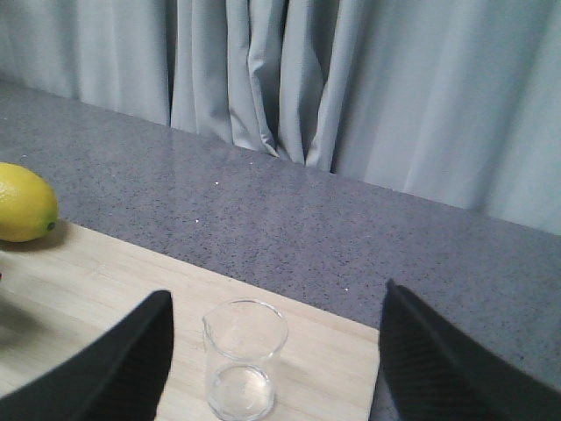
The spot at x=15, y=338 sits 299 millimeters from the camera.
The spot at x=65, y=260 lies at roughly 373 millimeters from the camera.
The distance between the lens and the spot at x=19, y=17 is 750 millimeters.
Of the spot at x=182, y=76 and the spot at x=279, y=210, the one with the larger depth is the spot at x=182, y=76.
